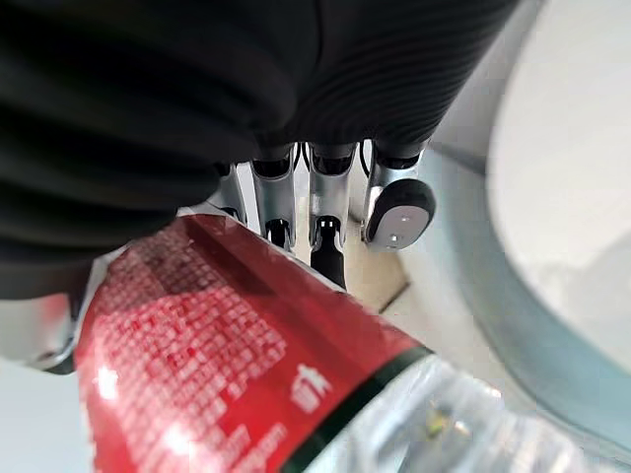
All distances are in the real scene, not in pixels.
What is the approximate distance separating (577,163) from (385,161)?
0.23 meters

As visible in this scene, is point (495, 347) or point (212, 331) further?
point (495, 347)

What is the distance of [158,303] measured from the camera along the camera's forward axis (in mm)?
71

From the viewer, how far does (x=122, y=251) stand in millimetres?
82

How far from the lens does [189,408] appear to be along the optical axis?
0.05m

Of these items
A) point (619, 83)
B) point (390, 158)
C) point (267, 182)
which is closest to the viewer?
point (390, 158)

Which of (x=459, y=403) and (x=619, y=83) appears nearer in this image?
(x=459, y=403)

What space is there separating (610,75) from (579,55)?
3.2 centimetres

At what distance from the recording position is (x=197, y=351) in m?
0.06

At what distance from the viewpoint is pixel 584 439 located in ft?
0.97

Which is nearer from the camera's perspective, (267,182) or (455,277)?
(267,182)

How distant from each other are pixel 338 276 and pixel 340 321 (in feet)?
0.25

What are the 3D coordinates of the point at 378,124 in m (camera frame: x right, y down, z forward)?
(0.016, -0.029, 0.068)

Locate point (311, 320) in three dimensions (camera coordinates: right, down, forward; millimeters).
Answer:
(1, 16, 64)

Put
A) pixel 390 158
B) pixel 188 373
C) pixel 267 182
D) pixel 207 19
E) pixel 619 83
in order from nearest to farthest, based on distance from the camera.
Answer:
pixel 207 19 → pixel 188 373 → pixel 390 158 → pixel 267 182 → pixel 619 83

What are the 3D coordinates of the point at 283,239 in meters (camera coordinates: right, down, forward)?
(-0.011, -0.004, 0.141)

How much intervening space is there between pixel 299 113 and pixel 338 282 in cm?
9.2

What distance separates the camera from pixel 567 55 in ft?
0.80

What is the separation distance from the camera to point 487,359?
0.31m

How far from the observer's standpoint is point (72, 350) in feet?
0.25

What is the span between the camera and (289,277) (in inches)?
3.03

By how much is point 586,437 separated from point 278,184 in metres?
0.41
